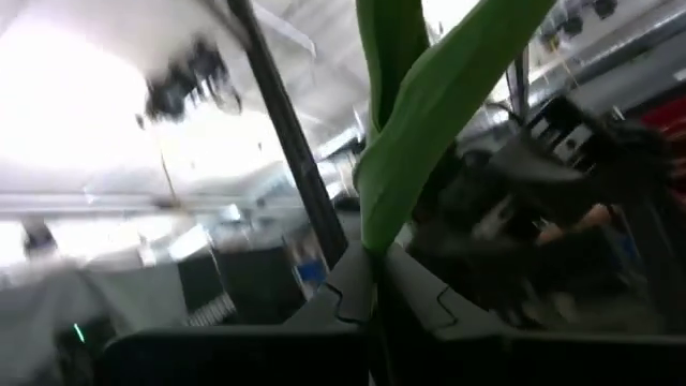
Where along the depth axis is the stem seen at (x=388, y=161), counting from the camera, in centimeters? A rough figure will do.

10 centimeters

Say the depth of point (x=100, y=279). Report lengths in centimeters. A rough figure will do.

238 centimeters

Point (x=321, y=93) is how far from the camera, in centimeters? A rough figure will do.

369 centimeters

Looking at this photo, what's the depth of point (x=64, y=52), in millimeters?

2179 millimeters

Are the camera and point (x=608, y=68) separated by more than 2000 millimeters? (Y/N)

Y

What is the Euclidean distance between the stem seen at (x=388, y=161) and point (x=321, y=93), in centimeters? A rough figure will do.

375 centimeters

